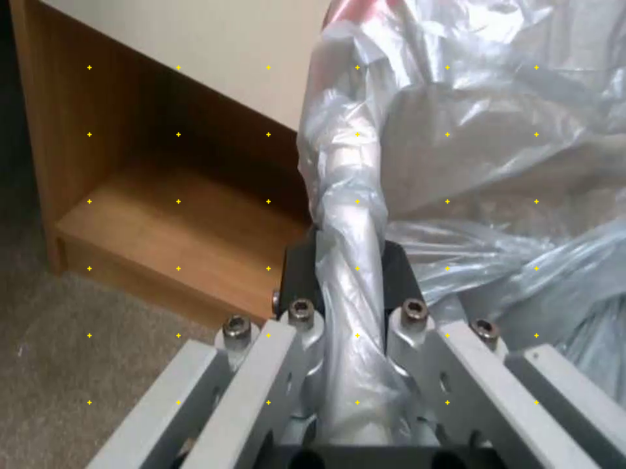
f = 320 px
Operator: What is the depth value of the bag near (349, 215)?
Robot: about 0.115 m
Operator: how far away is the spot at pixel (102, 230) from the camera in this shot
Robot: about 0.417 m
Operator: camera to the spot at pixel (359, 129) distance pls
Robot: about 0.131 m
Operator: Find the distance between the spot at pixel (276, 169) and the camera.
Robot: about 0.636 m
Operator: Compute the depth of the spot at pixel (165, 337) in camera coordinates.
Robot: about 0.432 m
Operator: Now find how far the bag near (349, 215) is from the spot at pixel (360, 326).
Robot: about 0.031 m
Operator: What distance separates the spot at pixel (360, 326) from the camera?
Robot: about 0.100 m
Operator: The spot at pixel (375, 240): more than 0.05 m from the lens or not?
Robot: yes
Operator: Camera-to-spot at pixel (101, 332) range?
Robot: about 0.408 m
